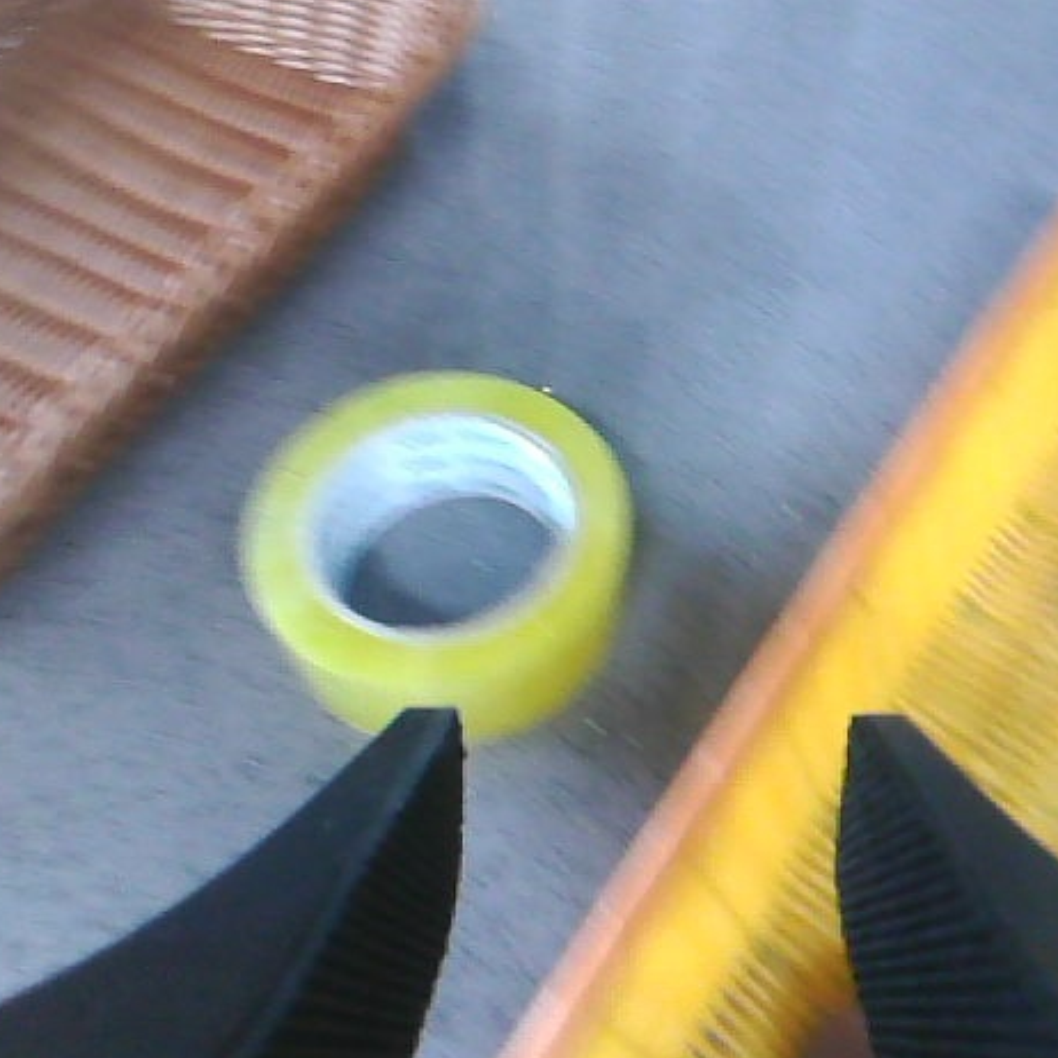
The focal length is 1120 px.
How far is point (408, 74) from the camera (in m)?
0.458
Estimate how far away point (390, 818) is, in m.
0.088
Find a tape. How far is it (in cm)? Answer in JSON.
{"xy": [424, 440], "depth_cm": 37.2}
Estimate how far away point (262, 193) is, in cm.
43.3
